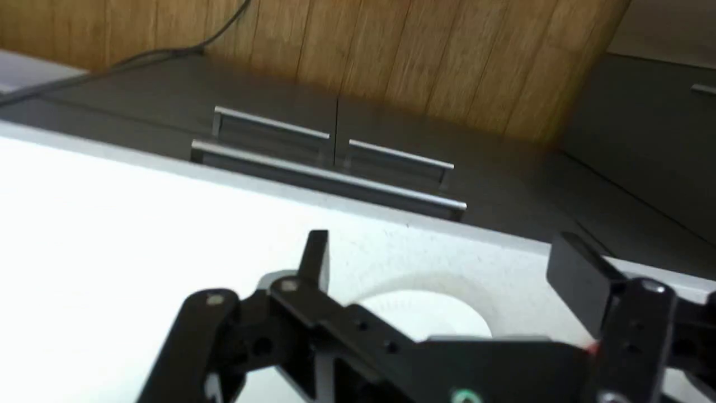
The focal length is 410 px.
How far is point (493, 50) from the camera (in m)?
1.11
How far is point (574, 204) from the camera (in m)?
0.71
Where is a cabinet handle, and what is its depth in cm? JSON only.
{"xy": [202, 146], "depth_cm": 42.2}
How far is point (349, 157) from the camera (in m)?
0.59
